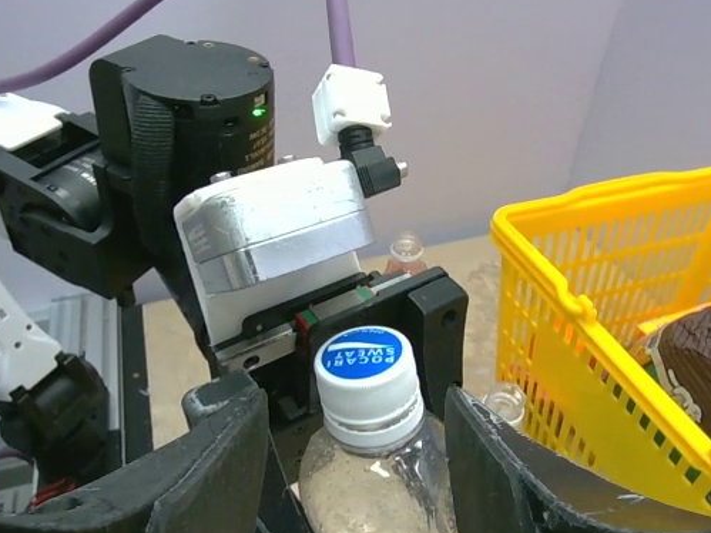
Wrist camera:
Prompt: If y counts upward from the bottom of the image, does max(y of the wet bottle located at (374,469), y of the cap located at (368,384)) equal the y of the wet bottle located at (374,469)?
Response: no

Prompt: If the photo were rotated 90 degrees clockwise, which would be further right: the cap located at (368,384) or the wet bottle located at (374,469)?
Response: the cap

